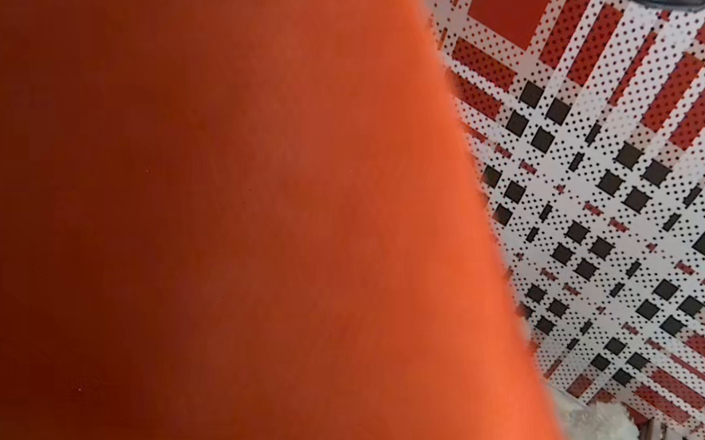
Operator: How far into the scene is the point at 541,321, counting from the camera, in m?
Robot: ~0.622 m.
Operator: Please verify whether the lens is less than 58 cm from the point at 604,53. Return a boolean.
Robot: True
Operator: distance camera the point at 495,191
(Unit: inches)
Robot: ~22.7 in.
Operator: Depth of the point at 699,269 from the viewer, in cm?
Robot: ~48.0 cm.
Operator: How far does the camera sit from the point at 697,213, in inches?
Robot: ~18.0 in.
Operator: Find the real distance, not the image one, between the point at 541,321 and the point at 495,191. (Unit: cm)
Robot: ~16.9 cm.
